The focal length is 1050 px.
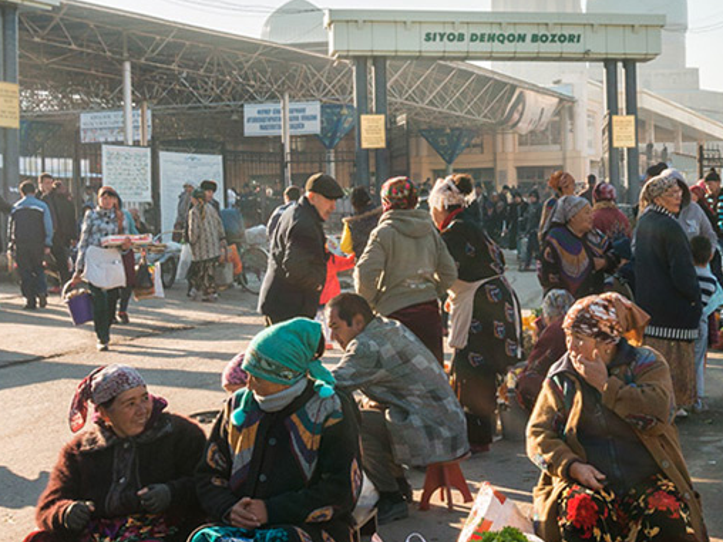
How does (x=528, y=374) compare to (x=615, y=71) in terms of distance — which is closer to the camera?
(x=528, y=374)

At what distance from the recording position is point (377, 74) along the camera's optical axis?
2235 cm

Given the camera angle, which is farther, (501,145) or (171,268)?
(501,145)

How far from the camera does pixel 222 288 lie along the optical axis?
56.3ft

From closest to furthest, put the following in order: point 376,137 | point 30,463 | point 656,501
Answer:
1. point 656,501
2. point 30,463
3. point 376,137

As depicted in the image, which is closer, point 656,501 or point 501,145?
point 656,501

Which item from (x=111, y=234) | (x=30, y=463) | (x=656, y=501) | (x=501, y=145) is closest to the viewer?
(x=656, y=501)

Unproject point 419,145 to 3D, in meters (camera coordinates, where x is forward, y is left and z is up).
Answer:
(51.69, -2.80, 6.11)

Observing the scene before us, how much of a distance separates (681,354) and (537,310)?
9.65 feet

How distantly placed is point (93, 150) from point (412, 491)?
24.5 m

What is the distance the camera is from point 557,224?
7.51m

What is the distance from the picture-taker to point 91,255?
10968 mm

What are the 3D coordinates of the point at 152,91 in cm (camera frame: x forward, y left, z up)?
(3587, 712, 612)

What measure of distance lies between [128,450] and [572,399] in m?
1.78

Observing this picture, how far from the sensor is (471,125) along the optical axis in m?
45.9

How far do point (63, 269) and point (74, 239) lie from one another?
35.0 inches

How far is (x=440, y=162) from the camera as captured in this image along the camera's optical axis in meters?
51.2

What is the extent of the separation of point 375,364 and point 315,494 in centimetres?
157

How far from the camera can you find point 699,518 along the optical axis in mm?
4101

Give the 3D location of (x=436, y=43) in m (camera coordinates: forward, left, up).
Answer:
(22.37, -1.57, 4.79)

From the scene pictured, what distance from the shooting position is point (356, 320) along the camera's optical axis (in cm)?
547

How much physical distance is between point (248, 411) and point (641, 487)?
1538 mm

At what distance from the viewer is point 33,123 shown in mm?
30053
